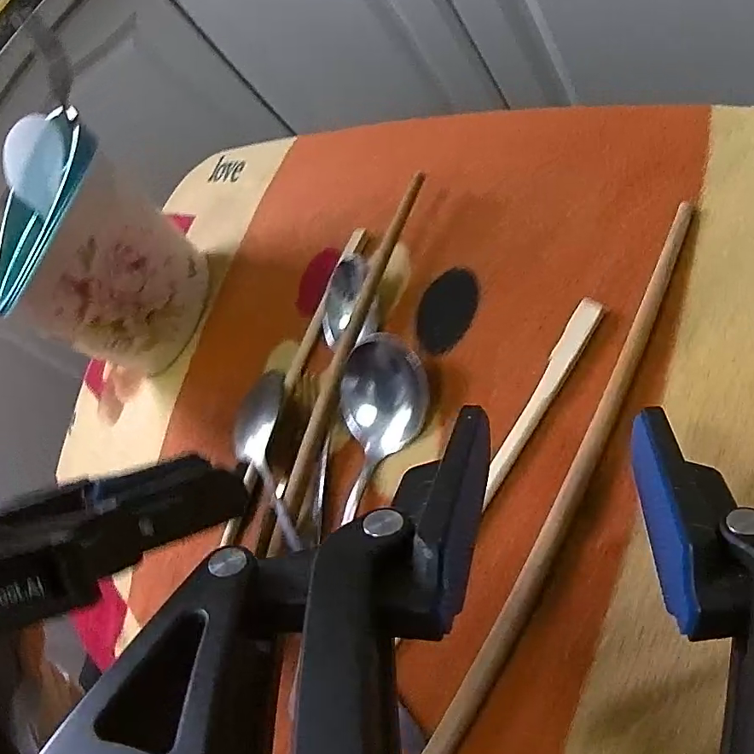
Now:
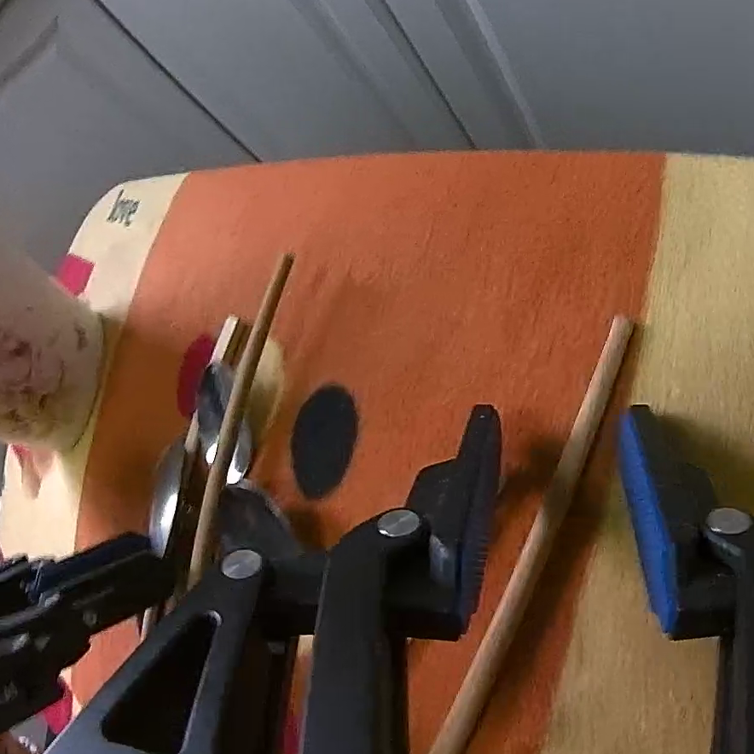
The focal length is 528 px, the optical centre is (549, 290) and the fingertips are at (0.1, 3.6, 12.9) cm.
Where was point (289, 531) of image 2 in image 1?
[421, 378]
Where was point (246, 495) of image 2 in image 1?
[385, 346]
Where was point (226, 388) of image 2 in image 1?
[362, 275]
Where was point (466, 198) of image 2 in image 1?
[563, 137]
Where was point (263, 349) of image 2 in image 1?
[395, 247]
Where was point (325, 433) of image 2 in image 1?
[449, 304]
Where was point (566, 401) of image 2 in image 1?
[643, 267]
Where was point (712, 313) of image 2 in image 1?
[751, 210]
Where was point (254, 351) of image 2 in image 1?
[388, 245]
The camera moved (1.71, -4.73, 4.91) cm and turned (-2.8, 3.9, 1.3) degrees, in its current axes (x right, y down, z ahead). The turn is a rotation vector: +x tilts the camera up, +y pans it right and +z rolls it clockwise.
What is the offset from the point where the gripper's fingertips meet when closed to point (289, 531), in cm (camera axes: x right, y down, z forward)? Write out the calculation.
Match in image 1: (421, 378)
Lens distortion: too large to triangulate
Depth by eye ≈ 12.7 cm
Right of the camera ≈ -7.5 cm
Down from the camera ≈ 7.0 cm
Offset = (right, down, depth) - fingertips = (-7.5, 7.0, 12.7) - (0.1, 3.6, 12.9) = (-7.6, 3.4, -0.2) cm
Between the fingers? no
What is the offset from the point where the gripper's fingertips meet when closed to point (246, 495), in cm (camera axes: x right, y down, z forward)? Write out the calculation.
Match in image 1: (385, 346)
Lens distortion: too large to triangulate
Depth by eye ≈ 13.2 cm
Right of the camera ≈ -9.2 cm
Down from the camera ≈ 6.2 cm
Offset = (right, down, depth) - fingertips = (-9.2, 6.2, 13.2) - (0.1, 3.6, 12.9) = (-9.3, 2.6, 0.3) cm
Between the fingers? no
